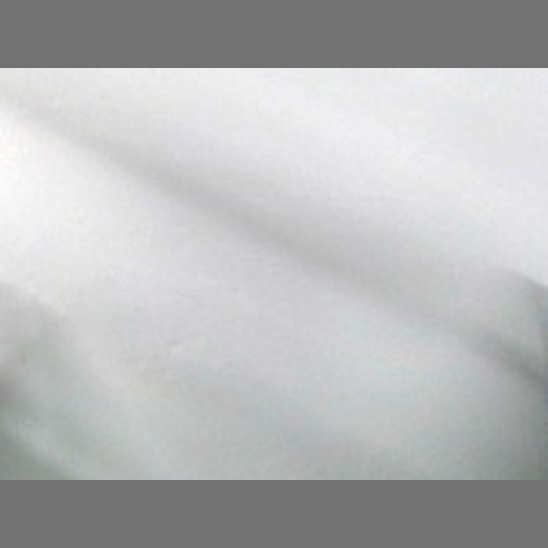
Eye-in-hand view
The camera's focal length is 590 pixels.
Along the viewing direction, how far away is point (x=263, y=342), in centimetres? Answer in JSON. {"estimate_cm": 10.7}
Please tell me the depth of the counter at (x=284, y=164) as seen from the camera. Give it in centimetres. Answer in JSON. {"estimate_cm": 12.1}
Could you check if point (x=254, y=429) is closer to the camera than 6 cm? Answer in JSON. {"estimate": false}
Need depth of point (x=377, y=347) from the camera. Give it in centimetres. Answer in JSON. {"estimate_cm": 10.9}
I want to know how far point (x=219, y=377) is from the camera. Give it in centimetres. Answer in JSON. {"estimate_cm": 10.4}
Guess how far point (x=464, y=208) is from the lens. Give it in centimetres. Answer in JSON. {"estimate_cm": 12.1}
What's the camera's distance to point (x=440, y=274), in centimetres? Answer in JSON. {"estimate_cm": 11.5}
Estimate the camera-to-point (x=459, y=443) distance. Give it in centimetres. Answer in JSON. {"estimate_cm": 10.4}
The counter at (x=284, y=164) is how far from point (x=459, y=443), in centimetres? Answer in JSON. {"estimate_cm": 6.0}
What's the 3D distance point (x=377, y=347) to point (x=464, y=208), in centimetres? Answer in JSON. {"estimate_cm": 3.5}
